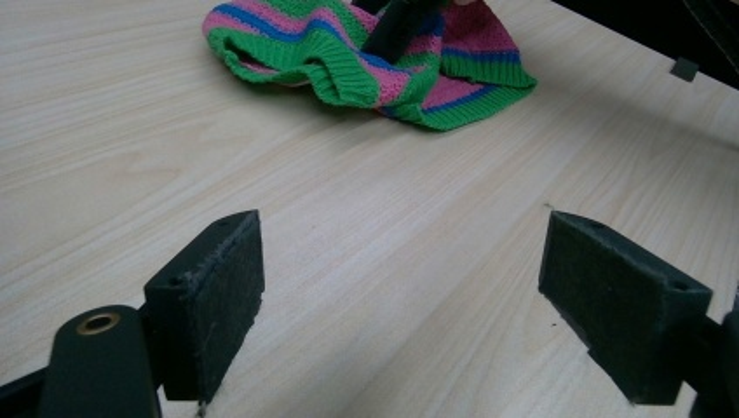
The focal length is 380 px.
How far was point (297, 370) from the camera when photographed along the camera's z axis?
5.35 inches

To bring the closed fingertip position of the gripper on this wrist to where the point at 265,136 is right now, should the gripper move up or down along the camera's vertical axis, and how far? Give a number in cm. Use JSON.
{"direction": "up", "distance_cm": 4.7}

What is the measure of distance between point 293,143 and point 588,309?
166 millimetres

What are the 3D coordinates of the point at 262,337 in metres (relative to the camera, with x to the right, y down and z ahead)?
(-0.040, 0.048, 0.141)

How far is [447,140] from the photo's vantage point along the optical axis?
0.772 ft

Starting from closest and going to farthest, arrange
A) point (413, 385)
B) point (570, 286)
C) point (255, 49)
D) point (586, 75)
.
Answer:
point (570, 286) → point (413, 385) → point (255, 49) → point (586, 75)

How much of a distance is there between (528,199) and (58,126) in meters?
0.25

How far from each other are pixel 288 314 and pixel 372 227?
0.189 ft

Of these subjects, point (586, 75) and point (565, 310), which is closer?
point (565, 310)

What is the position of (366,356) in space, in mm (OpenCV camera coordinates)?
(-1, 56, 143)

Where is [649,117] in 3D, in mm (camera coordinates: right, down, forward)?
(223, -73, 299)

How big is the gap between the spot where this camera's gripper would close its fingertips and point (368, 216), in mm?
73

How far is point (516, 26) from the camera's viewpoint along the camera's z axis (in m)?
0.36

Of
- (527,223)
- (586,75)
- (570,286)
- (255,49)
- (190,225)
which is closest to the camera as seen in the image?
(570,286)

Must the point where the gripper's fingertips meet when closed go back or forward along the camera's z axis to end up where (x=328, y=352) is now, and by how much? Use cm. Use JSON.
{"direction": "forward", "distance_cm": 2.8}

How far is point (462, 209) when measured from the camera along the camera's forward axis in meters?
0.20

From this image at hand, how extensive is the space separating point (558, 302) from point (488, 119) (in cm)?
19.2

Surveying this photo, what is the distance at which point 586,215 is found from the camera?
21.5 centimetres

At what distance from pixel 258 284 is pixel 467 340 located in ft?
0.32

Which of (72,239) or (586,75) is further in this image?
(586,75)

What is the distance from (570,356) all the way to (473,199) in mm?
87

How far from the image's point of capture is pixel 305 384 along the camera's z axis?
13.3cm

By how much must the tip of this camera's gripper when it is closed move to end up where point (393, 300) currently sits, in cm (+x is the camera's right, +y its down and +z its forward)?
(0.0, 3.1, 4.7)

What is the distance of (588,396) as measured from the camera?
149 millimetres

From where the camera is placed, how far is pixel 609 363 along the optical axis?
0.242 feet

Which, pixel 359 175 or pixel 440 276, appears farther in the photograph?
pixel 359 175

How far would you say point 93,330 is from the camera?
0.06 m
